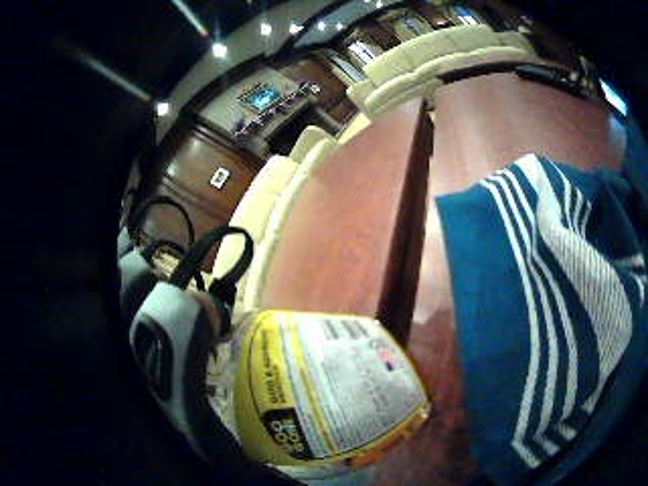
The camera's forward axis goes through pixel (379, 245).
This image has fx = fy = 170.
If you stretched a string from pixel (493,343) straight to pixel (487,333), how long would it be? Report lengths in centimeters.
roughly 0.7 cm

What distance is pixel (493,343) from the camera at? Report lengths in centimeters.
roughly 6.1 cm

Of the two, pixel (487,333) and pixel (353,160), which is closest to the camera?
pixel (487,333)

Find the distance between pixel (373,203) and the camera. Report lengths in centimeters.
roughly 21.4 cm

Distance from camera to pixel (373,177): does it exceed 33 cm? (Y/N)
N

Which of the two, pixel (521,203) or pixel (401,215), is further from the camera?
pixel (401,215)

